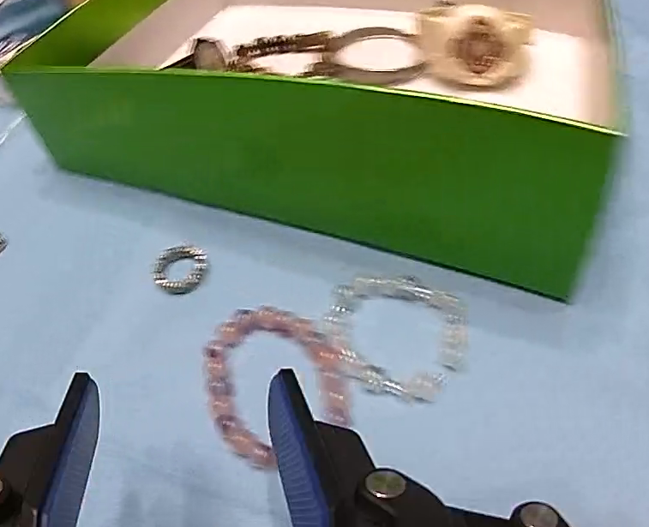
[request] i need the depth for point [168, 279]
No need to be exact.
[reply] The camera is 21 cm from point [168, 279].
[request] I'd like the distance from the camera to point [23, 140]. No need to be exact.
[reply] Estimated at 30 cm.
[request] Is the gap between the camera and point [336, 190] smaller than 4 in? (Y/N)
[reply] N
